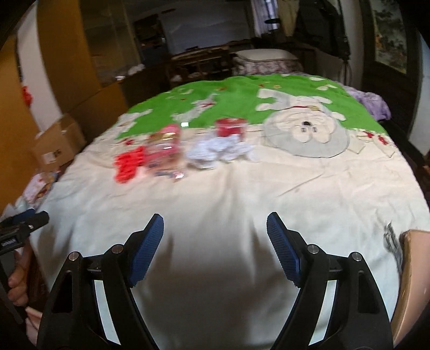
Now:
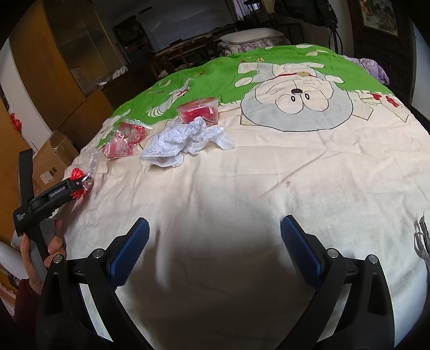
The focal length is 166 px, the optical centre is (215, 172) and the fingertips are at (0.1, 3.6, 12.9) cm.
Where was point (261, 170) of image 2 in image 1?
[279, 180]
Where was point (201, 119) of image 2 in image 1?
[237, 136]
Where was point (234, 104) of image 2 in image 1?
[256, 127]
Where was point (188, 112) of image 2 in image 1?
[225, 128]
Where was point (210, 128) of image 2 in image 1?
[241, 143]
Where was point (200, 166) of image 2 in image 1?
[234, 172]
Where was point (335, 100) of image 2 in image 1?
[336, 135]
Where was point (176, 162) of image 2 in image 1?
[213, 166]
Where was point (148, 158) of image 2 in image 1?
[192, 159]
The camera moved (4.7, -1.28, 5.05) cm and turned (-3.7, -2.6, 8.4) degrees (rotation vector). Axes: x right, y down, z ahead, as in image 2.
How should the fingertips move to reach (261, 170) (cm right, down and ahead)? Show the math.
In image 1: (279, 180)
Lens distortion: too large to triangulate
Depth ≈ 13.8 cm
Right of the camera ≈ 4.0 cm
Down from the camera ≈ -0.1 cm
From the fingertips = (right, down, depth) - fingertips = (4.0, -0.1, 13.8) - (0.1, 3.6, 12.9) = (3.9, -3.7, 0.9) cm
Is that point where the fingertips would close? no
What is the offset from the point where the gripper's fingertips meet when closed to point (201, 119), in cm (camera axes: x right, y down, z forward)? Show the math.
In image 1: (237, 136)
Lens distortion: small
Corrected for the turn = (237, 136) rotated by (3.7, 2.6, -8.4) degrees = (239, 121)
Shift in x = 239 - 201 = 38 px
Pixels from centre = 239 - 215 = 24 px
Depth = (focal length * move right - pixels from centre * move ahead) / shift = (166 * 4.7 - 24 * 5.05) / 38 = (780.2 - 121.2) / 38 = 659 / 38 = 17.3 cm
Right of the camera ≈ -1.6 cm
Down from the camera ≈ -5.7 cm
From the fingertips = (right, down, depth) - fingertips = (-1.6, -5.7, 17.3) - (0.1, 3.6, 12.9) = (-1.7, -9.3, 4.4) cm
Is that point where the fingertips would close? no
